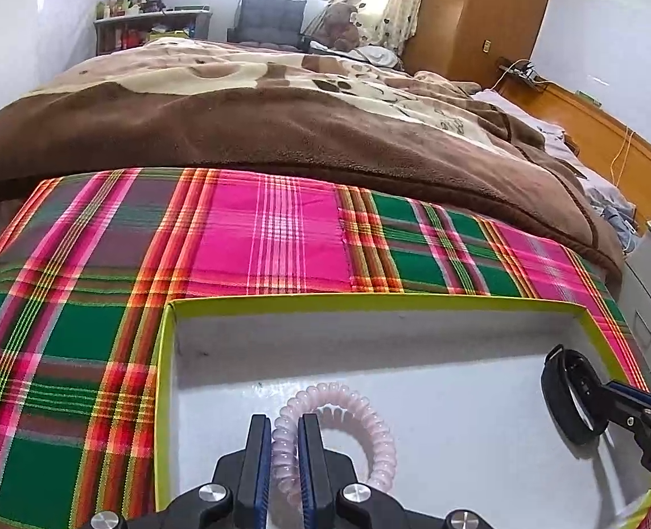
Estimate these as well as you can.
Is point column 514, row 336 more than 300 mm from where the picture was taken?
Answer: No
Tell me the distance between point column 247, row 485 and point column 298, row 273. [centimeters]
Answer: The distance is about 14.3 cm.
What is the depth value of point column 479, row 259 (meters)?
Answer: 0.271 m from the camera.
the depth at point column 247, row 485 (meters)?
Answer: Depth: 0.071 m.
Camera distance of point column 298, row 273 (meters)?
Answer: It's roughly 0.205 m from the lens.
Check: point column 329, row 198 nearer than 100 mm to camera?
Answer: No
